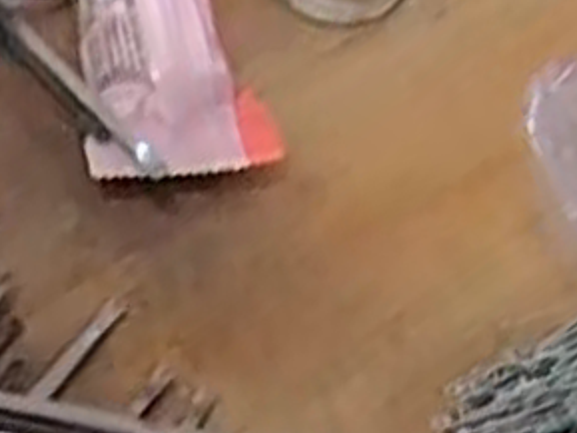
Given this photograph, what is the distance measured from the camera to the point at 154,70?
1.303ft

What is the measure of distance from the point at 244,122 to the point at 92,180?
4.6 centimetres

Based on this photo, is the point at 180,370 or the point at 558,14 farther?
the point at 558,14

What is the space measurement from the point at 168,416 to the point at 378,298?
0.241ft

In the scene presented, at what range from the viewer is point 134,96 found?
39.6 centimetres

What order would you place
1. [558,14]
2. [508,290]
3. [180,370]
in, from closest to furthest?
[180,370], [508,290], [558,14]

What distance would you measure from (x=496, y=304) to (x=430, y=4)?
0.400 feet

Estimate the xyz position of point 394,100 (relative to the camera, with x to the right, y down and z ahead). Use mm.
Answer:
(32, -35, 439)

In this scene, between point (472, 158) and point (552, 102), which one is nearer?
point (552, 102)

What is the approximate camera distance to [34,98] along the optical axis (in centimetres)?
40.4

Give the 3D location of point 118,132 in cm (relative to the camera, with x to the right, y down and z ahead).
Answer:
(-4.6, -2.3, 38.5)

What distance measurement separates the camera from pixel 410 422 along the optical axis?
14.29 inches

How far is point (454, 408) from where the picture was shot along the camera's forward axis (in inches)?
13.90

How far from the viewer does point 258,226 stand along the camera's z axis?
1.310ft

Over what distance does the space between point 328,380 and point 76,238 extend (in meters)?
0.076

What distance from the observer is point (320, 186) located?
413 millimetres

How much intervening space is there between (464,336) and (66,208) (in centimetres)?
11.2

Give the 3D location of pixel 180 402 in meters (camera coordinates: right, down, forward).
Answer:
(-0.026, 0.045, 0.354)

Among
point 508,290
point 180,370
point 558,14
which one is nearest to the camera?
point 180,370

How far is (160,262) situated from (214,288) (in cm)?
1.6

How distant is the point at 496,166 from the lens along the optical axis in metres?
0.425

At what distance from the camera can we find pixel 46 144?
0.396 m

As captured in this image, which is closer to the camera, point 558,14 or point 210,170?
point 210,170
